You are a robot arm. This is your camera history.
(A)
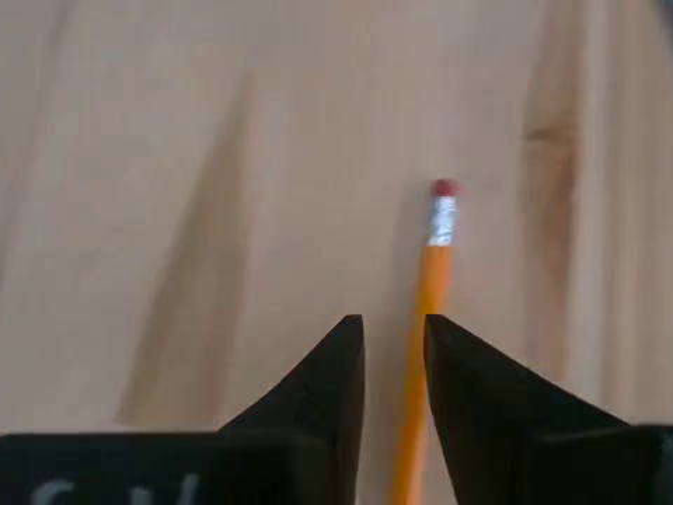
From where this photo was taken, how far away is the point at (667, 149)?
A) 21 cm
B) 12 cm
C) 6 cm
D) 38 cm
B
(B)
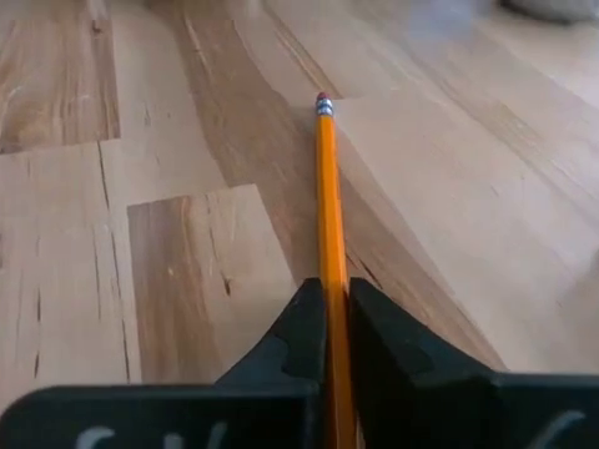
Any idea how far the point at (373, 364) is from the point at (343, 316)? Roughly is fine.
2 cm
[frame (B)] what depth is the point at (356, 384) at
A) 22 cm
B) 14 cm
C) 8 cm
C
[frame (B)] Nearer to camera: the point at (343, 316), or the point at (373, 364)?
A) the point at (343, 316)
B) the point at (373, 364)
B
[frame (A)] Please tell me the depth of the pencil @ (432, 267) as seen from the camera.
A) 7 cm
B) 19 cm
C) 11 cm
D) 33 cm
C
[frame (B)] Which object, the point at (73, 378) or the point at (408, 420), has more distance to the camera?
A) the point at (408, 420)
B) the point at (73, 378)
B
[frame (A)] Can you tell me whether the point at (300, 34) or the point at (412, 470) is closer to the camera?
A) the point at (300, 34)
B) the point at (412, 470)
B
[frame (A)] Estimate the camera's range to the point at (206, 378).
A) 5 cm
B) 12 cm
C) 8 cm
B
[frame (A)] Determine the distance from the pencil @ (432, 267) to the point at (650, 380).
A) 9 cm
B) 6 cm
B
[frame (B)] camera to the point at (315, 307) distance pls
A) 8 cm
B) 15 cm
A
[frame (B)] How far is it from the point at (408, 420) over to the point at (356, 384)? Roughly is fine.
3 cm
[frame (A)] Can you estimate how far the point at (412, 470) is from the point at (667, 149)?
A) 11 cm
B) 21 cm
A
